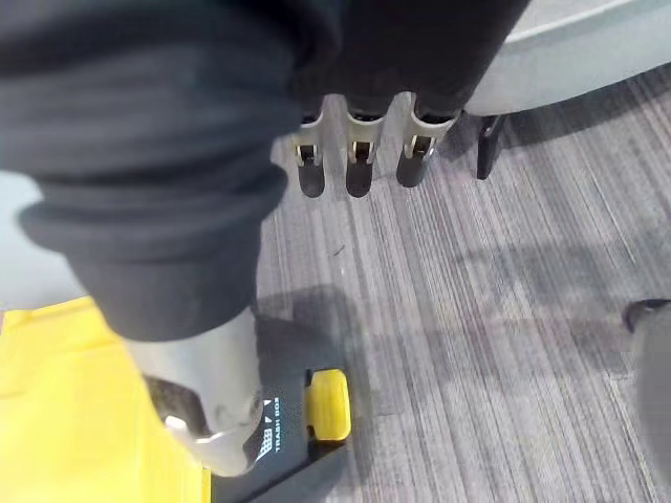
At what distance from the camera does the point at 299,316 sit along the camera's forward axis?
0.759 metres

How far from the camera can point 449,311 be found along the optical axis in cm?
59.8

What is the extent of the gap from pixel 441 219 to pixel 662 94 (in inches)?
16.60

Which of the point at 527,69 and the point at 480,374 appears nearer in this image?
the point at 527,69

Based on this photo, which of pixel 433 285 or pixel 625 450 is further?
pixel 433 285

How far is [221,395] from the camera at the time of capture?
0.237 feet

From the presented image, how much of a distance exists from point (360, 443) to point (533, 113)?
0.734 m

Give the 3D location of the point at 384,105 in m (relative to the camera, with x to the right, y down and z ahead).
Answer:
(0.021, -0.058, 0.117)

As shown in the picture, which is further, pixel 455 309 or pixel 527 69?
pixel 455 309

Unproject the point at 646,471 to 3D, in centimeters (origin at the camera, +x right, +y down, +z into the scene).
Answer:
(43.0, 28.0, 41.1)

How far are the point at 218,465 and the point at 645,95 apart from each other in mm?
836

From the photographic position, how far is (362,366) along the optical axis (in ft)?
2.118

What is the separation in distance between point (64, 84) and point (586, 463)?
64.6cm

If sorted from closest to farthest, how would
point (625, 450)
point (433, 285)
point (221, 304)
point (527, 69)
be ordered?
1. point (221, 304)
2. point (527, 69)
3. point (625, 450)
4. point (433, 285)

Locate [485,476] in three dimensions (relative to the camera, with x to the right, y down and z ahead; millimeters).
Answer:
(247, 331, 492)

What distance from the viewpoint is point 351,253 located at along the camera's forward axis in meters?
0.740

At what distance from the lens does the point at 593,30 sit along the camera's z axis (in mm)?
283

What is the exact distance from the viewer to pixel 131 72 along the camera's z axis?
0.127ft

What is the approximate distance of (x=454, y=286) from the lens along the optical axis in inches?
23.93

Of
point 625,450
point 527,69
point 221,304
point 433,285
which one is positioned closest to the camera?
point 221,304

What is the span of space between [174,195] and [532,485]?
626 mm

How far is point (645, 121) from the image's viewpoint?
0.541 m

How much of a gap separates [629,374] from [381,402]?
0.382m
